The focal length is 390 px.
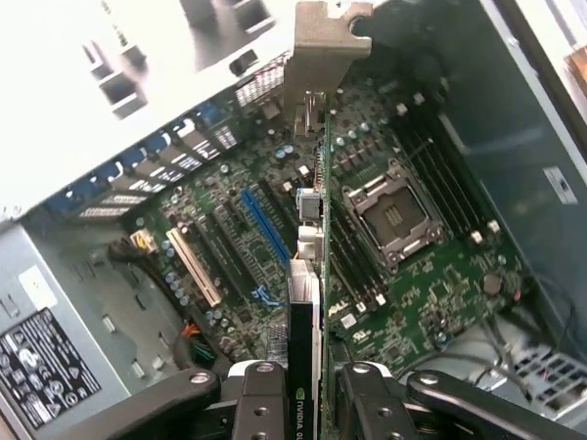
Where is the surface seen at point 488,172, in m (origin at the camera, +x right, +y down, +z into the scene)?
(0.187, -0.045, 0.369)

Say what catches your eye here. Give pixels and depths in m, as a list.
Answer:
- bracket [323,49]: 0.113 m
- green motherboard [436,274]: 0.398 m
- square silver processor socket [390,210]: 0.392 m

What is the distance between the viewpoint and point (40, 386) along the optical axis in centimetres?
24.0

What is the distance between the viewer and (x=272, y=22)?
0.365 metres

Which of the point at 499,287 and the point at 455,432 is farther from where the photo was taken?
the point at 499,287

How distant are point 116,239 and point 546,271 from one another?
41.0 centimetres

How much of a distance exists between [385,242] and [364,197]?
0.169 feet

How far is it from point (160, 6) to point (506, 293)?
46.7cm

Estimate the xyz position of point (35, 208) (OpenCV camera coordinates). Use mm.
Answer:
(-178, -8, 261)

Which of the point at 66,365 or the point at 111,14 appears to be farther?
the point at 111,14

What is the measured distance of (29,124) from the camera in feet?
1.278

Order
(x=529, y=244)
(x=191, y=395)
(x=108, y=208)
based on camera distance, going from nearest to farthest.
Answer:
(x=191, y=395), (x=108, y=208), (x=529, y=244)

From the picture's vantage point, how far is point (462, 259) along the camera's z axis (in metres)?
0.398

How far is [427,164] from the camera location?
0.394 m

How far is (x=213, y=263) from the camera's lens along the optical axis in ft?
1.261

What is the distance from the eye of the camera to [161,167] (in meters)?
0.308

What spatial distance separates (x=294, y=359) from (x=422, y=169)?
31.4 cm

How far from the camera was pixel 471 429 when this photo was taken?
0.089 m
